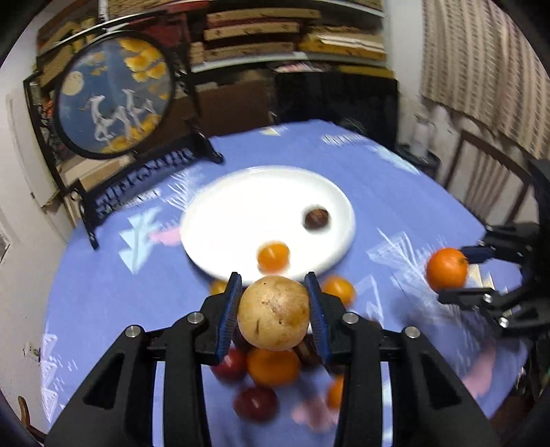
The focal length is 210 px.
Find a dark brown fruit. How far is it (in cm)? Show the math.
Pixel: (316, 219)
Endpoints: (304, 219), (329, 219)
Apparent size = 329 - 304 = 25 px
Physical size ≈ 3.7 cm
Depth = focal length · physical size / apparent size = 210 · 3.7 / 25 = 31.1 cm
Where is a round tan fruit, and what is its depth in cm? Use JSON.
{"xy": [274, 313], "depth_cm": 9.6}
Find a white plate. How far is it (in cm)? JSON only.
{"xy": [240, 206], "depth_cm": 36.4}
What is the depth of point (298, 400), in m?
0.149
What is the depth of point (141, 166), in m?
0.420
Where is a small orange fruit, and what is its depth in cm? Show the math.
Pixel: (273, 257)
Endpoints: (256, 258), (289, 258)
Apparent size = 289 - 256 = 33 px
Physical size ≈ 3.8 cm
Depth = focal length · physical size / apparent size = 210 · 3.8 / 33 = 24.2 cm
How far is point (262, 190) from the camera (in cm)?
39.1
